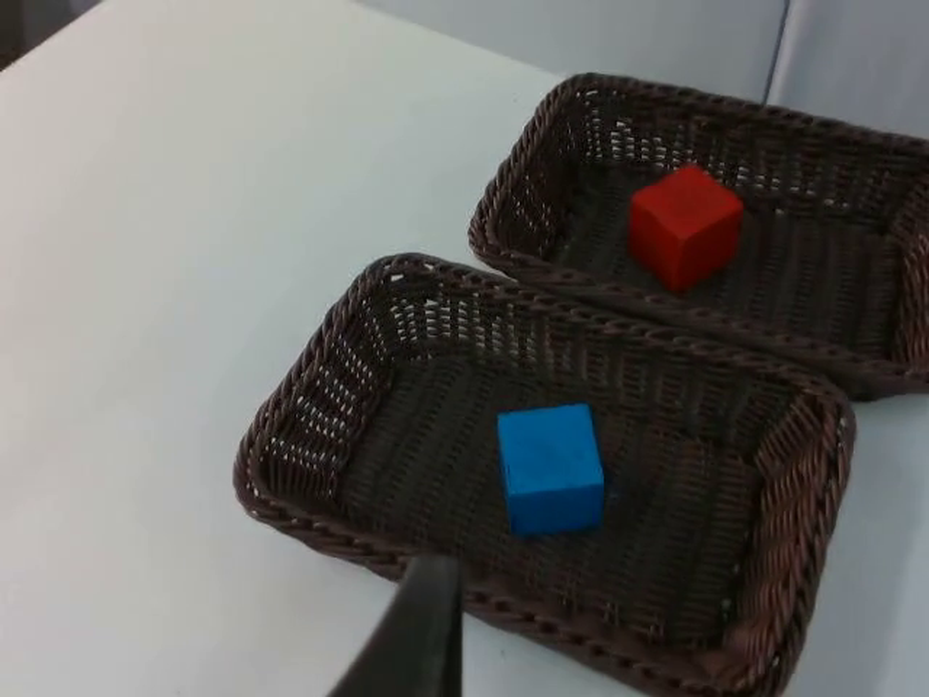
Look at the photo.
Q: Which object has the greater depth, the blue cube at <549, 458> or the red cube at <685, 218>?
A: The red cube
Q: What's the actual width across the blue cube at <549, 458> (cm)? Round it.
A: 5 centimeters
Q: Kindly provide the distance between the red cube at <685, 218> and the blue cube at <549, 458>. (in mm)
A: 181 millimeters
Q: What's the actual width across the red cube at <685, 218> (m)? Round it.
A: 0.07 meters
